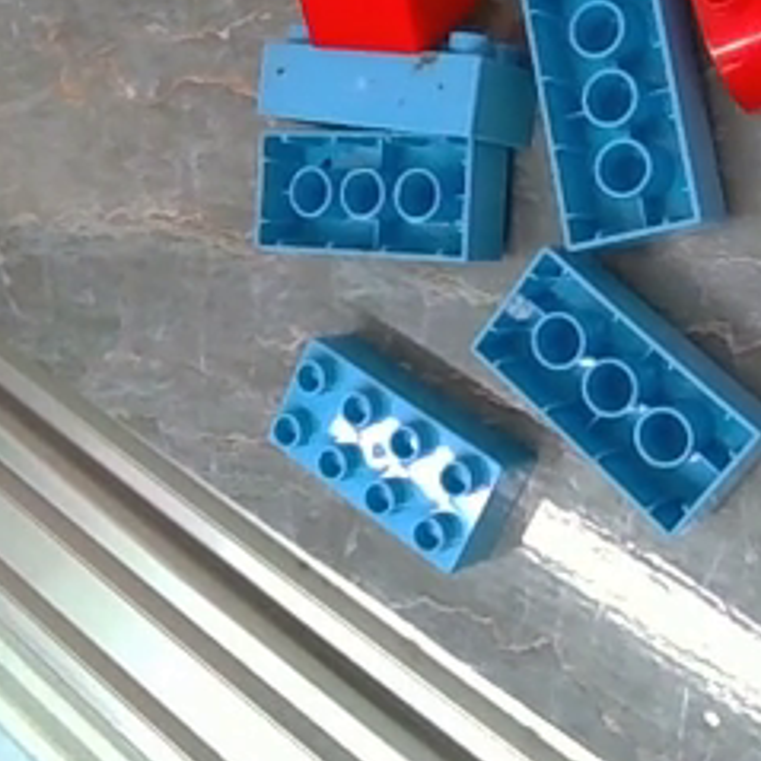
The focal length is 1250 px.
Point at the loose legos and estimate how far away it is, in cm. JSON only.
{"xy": [603, 125], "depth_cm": 27.6}
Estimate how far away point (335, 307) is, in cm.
34.4
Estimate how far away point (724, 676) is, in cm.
28.3
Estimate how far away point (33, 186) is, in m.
0.41
